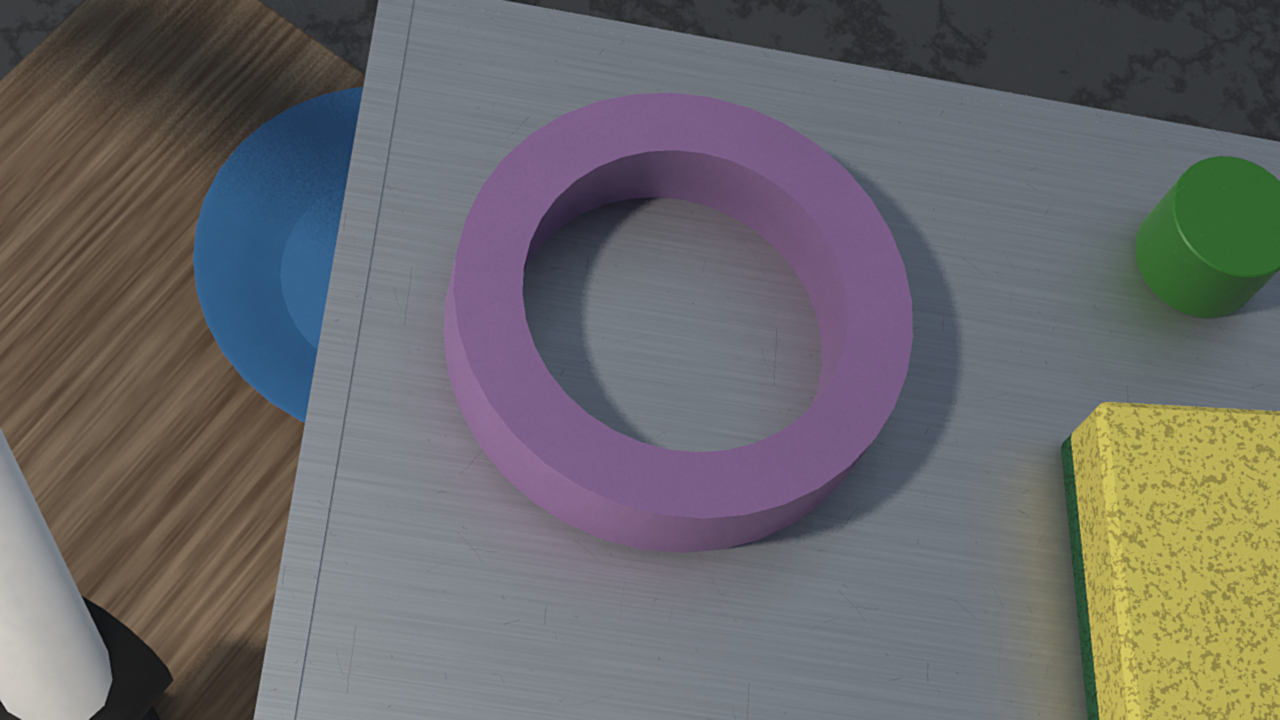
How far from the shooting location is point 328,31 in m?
2.02

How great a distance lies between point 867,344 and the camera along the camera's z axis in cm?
50.8

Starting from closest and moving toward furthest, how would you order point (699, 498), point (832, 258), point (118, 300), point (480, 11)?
point (699, 498)
point (832, 258)
point (480, 11)
point (118, 300)

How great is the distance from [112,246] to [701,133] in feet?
1.84

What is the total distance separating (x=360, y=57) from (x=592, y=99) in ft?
4.93

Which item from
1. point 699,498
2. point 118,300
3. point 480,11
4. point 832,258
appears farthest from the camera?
point 118,300

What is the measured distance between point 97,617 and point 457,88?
0.34 m

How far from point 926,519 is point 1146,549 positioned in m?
0.05

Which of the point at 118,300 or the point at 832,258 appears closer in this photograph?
the point at 832,258

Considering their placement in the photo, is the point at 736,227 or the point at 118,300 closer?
the point at 736,227

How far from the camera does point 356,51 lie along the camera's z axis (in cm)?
201.9

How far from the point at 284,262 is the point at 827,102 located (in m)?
0.52

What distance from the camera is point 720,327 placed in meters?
0.53

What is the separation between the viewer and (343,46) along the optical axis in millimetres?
2019

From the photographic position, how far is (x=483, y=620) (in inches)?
19.33

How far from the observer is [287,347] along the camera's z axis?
1.01 meters

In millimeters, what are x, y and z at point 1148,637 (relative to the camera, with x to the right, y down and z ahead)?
(113, 62, 489)

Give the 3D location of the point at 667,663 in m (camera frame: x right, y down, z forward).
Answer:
(0.006, 0.068, 0.495)

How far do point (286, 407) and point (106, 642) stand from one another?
202mm

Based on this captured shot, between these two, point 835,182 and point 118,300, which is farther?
point 118,300

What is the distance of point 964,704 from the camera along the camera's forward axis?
50.3 centimetres

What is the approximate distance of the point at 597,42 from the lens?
0.56 m

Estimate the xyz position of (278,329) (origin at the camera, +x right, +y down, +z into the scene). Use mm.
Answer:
(-166, -14, 1011)
